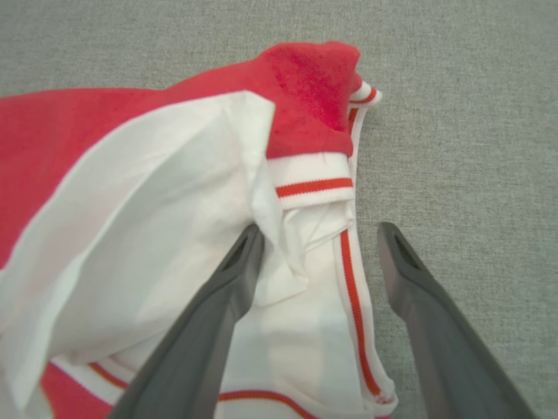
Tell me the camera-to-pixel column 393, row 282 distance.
~83 mm
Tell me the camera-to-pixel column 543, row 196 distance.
~118 mm
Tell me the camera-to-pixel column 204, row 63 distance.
~157 mm
